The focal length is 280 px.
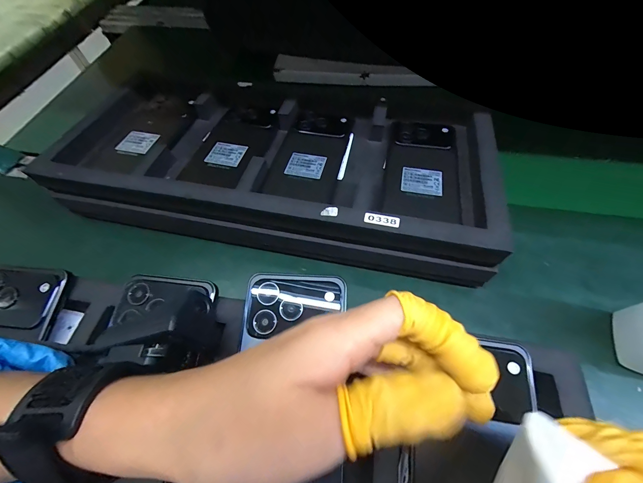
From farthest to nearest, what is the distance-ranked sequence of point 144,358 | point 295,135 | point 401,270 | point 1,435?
point 295,135 → point 401,270 → point 144,358 → point 1,435

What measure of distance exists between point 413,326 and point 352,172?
226mm

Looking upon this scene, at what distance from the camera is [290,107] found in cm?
36.2

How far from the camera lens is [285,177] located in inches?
11.95

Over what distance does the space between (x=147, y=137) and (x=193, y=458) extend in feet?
1.204

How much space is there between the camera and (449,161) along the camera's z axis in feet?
1.009

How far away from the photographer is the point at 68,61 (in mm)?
606

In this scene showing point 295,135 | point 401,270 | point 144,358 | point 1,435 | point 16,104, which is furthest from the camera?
point 16,104

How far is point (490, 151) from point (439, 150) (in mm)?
50

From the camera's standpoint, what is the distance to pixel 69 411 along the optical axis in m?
0.111

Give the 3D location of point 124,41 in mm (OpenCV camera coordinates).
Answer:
(-419, -426, 599)

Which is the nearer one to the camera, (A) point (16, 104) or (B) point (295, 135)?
(B) point (295, 135)

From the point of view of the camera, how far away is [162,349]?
0.153 metres

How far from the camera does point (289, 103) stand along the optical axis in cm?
36.4

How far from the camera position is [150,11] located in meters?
0.681

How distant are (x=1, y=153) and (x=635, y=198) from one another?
879 millimetres

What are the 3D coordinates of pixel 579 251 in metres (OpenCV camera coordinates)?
(0.279, 0.011, 0.304)

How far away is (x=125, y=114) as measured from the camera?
0.383 metres

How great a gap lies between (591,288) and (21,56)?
972 mm

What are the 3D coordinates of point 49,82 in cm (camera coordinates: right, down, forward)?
(-56.5, -33.1, 58.4)

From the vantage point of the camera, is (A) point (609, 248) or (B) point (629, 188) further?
(B) point (629, 188)

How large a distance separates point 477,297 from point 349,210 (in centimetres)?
16.4
